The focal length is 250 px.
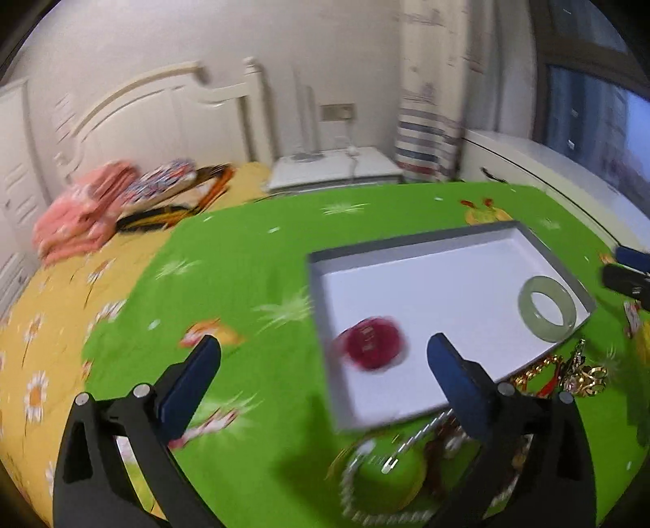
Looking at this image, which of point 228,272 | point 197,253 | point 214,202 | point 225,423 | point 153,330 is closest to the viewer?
point 225,423

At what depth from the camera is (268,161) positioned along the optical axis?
1176 millimetres

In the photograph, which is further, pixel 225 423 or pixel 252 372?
pixel 252 372

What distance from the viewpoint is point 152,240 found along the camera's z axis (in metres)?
0.735

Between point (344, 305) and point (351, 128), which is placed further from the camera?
point (351, 128)

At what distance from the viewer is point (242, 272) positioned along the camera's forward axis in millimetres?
284

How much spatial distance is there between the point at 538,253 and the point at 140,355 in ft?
1.570

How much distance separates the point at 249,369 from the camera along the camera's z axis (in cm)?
18.9

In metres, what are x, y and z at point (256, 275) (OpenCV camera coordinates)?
(-0.076, 0.010, 0.276)

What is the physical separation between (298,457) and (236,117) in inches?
50.83

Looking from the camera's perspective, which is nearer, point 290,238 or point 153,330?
point 153,330

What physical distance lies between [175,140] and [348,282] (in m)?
1.311

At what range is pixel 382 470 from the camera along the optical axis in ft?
0.396

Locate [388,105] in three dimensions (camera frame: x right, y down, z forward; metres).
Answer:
(0.330, -0.834, 1.070)

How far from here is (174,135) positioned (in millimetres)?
1007

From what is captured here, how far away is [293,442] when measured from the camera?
0.142 m

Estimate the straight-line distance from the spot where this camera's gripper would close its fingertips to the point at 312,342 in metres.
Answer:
0.081

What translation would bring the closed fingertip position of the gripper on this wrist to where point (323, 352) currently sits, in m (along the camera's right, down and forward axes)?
(-0.001, 0.024, 0.035)

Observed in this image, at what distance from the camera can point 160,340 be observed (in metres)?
0.212

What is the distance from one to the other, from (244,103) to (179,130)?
14.71 inches

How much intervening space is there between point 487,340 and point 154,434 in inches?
9.12

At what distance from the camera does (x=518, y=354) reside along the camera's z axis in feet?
0.527

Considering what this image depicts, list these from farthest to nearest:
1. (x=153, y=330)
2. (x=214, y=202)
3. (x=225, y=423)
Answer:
(x=214, y=202), (x=153, y=330), (x=225, y=423)

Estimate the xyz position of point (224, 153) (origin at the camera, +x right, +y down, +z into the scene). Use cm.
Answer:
(-51.1, -58.7, 112.4)

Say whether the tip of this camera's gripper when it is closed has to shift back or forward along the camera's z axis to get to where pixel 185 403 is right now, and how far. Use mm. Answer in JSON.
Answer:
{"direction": "back", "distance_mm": 59}

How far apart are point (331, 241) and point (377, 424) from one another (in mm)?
230

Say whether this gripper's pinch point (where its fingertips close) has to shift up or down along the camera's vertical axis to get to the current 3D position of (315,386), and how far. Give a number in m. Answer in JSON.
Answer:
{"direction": "down", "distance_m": 0.055}
